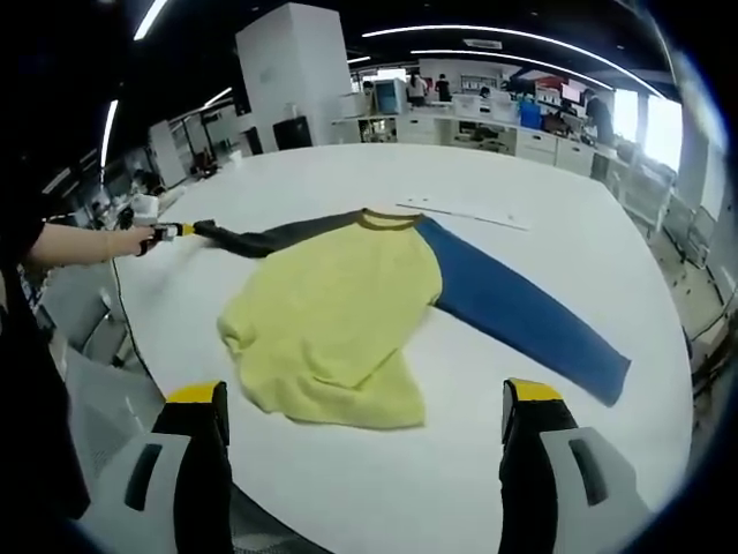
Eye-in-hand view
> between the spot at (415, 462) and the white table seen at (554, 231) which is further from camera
The white table seen at (554, 231)
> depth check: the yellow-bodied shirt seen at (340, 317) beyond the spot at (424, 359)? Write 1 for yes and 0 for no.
1
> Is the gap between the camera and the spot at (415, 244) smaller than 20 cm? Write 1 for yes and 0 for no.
0
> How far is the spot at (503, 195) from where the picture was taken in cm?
Roughly 51.8 cm
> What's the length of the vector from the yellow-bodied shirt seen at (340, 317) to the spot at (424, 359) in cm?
Roughly 11.9 cm
